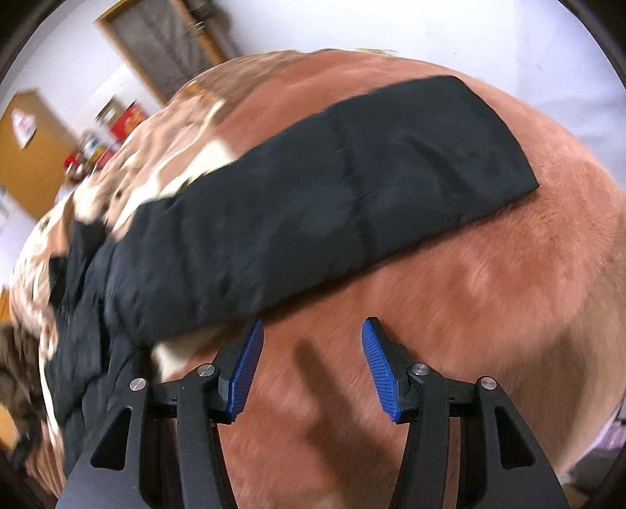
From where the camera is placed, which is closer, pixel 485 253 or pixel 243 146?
pixel 485 253

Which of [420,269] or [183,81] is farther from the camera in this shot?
[183,81]

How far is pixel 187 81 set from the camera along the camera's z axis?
192.6cm

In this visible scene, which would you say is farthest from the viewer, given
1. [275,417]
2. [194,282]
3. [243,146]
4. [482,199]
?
[243,146]

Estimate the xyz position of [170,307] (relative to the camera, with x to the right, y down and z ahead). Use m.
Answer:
(-0.106, 0.034, 0.157)

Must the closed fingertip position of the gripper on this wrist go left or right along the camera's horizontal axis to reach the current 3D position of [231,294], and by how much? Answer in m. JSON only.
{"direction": "left", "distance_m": 0.055}

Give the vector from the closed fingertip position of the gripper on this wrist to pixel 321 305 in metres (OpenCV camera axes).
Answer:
(0.005, -0.010, 0.015)

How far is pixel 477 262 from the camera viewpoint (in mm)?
102

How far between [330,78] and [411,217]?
0.658ft

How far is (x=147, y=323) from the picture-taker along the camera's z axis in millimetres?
161

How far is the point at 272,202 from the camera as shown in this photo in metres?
0.151

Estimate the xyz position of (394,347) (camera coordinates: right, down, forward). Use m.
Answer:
(0.033, 0.034, 0.089)

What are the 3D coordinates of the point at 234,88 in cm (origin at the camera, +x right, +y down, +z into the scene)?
(-14.9, -33.8, 36.1)

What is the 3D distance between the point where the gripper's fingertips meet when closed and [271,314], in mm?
42

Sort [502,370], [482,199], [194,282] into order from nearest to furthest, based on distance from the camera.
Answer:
[502,370] < [482,199] < [194,282]

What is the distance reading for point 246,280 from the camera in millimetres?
152

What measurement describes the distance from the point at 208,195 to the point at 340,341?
15.2 centimetres

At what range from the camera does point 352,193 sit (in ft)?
0.415

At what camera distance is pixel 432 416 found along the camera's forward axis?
0.051 m

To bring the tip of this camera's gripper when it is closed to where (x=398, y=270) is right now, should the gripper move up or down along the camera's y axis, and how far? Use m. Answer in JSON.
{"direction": "up", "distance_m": 0.032}

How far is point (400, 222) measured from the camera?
0.116 meters

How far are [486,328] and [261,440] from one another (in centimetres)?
14.4

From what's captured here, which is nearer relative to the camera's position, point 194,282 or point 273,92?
point 194,282

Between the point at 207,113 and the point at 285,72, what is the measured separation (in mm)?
241

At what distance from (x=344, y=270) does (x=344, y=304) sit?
21 mm

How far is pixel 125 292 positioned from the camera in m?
0.172
